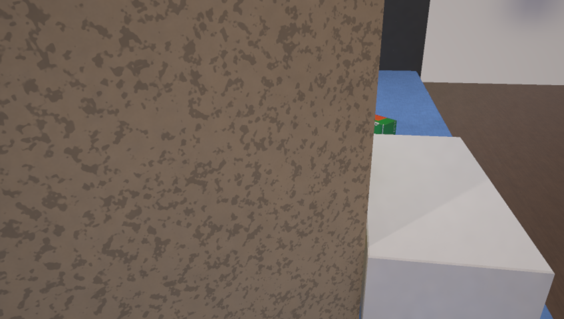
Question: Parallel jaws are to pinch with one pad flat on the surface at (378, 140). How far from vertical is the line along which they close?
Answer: 0°

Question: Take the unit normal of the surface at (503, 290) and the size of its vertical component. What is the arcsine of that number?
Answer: 0°

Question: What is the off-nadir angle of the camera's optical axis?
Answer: 66°

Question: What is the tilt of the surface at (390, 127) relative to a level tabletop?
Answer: 90°

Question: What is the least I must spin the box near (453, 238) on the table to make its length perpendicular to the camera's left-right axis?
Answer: 10°

